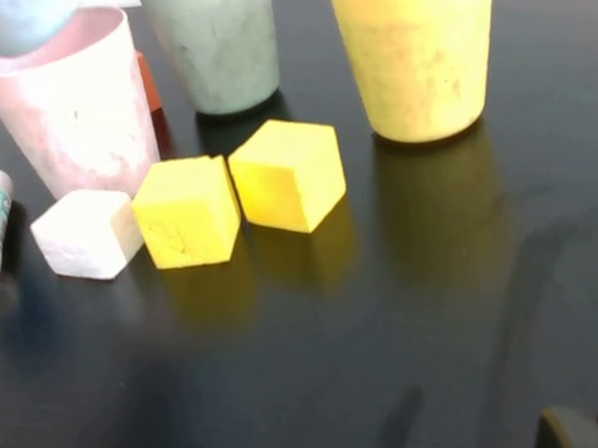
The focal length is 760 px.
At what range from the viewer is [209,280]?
329mm

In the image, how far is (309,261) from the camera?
1.067 ft

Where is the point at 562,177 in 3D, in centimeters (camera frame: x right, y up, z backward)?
(11.6, 2.0, -34.0)

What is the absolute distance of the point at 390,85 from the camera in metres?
0.37

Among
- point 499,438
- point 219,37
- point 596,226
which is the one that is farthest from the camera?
point 219,37

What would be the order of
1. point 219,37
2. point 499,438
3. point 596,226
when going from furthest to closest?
point 219,37 → point 596,226 → point 499,438

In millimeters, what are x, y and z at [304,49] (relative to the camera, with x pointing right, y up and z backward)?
(4, 119, -522)

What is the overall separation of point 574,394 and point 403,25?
0.18m

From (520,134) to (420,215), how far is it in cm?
7.7

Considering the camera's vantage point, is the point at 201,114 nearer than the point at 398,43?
No

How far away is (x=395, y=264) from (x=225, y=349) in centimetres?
7.8

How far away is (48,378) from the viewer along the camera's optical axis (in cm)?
29.8

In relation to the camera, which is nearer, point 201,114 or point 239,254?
point 239,254

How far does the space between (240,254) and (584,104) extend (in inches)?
7.45

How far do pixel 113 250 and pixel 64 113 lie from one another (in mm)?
69

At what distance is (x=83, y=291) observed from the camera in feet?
1.12

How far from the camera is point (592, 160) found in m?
0.35

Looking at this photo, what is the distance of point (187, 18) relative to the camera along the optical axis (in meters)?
0.42

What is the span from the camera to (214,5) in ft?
1.35

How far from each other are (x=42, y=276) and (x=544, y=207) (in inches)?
9.04

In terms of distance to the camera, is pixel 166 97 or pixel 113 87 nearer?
pixel 113 87

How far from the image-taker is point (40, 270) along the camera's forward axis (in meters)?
0.36

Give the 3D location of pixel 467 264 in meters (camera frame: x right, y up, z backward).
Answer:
(0.067, -0.016, -0.304)
